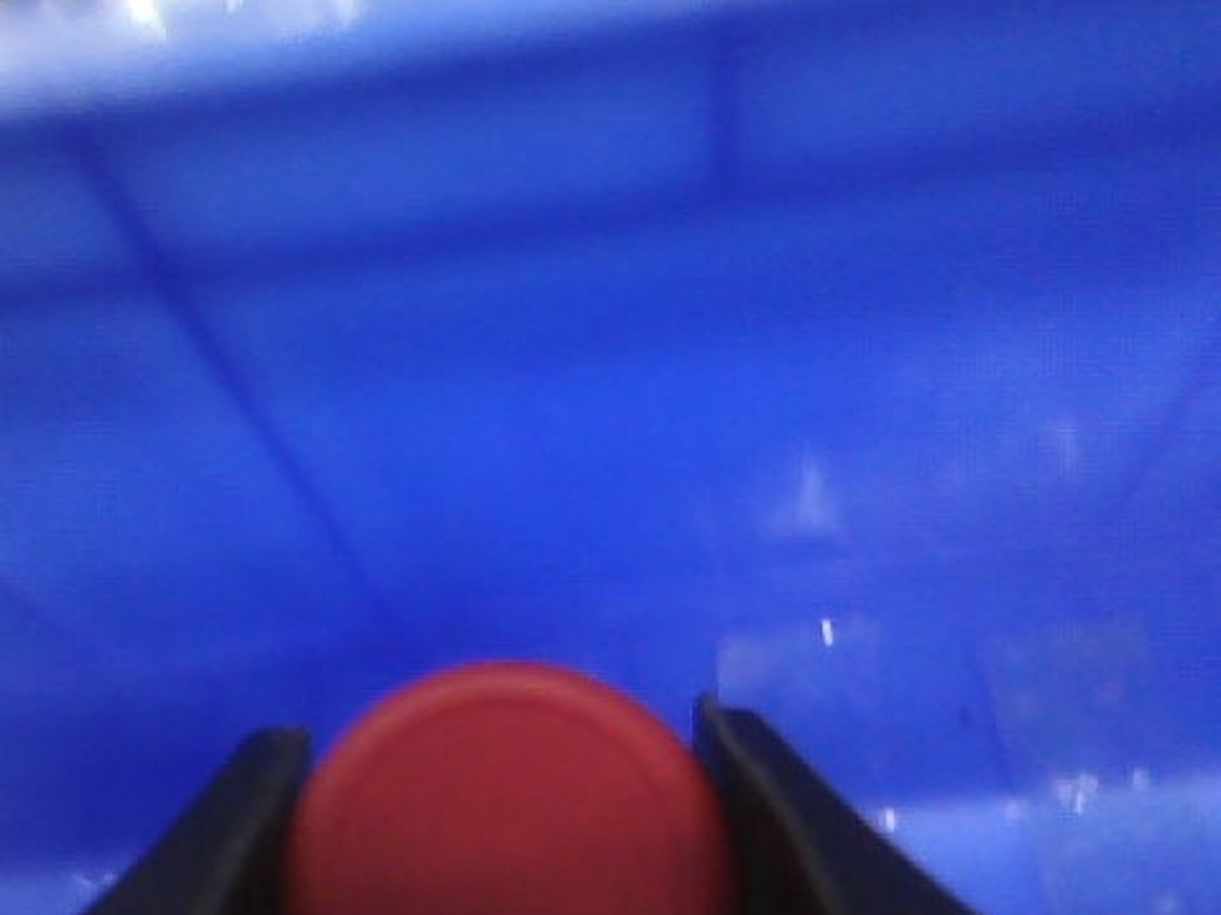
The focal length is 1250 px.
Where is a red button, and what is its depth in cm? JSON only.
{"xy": [512, 870], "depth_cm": 10.1}
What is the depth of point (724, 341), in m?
0.183
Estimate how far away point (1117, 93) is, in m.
0.148
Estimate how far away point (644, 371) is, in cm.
18.8
